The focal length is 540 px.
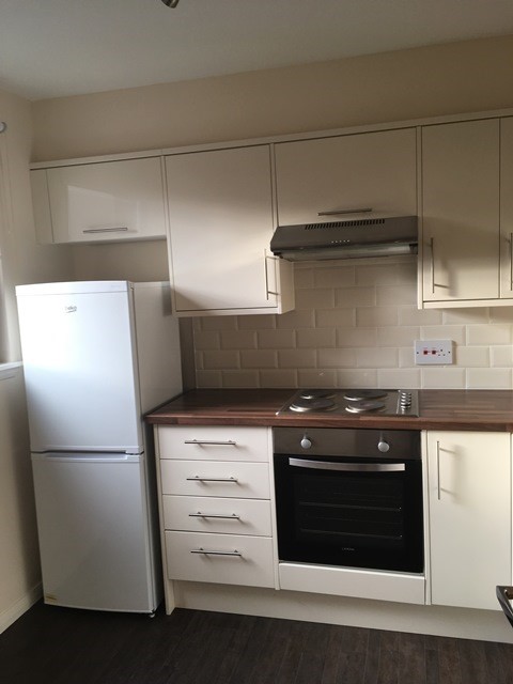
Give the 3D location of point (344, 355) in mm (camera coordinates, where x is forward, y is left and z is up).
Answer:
(2754, -453, -69)

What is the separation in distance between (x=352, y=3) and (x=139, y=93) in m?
1.21

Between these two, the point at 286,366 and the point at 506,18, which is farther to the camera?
the point at 286,366

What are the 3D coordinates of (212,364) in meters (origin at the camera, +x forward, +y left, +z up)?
(2.96, 0.24, -0.13)

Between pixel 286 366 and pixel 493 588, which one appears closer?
pixel 493 588

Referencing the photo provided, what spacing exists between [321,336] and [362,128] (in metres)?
1.01

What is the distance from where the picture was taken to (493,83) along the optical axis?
94.0 inches

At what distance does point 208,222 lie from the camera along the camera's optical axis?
2.56m

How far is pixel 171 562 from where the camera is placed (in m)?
2.49

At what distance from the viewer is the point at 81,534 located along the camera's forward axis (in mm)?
2490

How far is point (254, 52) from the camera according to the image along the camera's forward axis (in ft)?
7.98

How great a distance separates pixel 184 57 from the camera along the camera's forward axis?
8.00 ft

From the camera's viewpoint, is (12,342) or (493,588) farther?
(12,342)

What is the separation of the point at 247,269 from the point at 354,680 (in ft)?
5.75

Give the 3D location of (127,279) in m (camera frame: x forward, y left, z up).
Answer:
(3.03, 0.73, 0.35)

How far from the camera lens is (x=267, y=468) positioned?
7.65 feet

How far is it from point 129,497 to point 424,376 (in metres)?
1.52

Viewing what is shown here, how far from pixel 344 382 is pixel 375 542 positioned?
820mm

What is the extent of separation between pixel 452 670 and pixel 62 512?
178 centimetres

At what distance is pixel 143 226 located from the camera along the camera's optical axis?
8.71ft

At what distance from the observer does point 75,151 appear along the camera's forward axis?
286 centimetres
